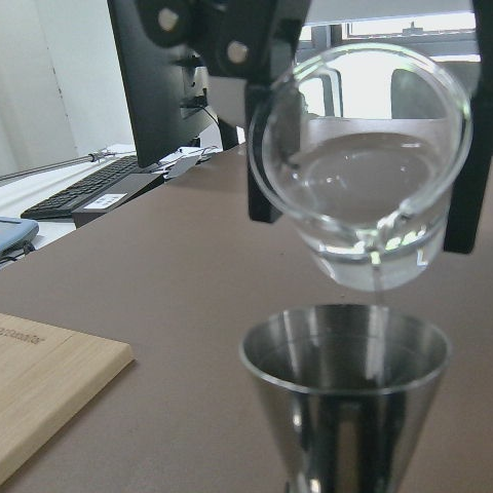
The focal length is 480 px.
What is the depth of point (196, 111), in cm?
112.0
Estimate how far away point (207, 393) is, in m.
0.390
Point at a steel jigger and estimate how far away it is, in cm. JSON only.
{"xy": [346, 402], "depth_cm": 9.6}
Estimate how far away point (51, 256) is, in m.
0.649
